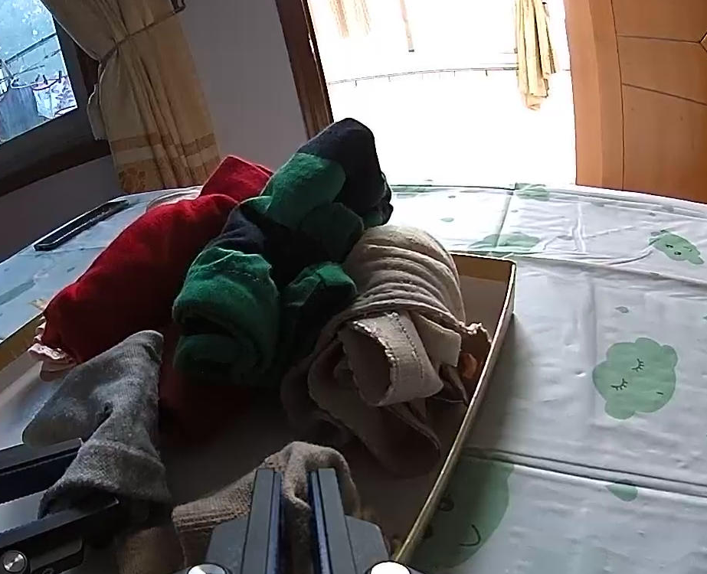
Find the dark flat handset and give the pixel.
[81, 226]
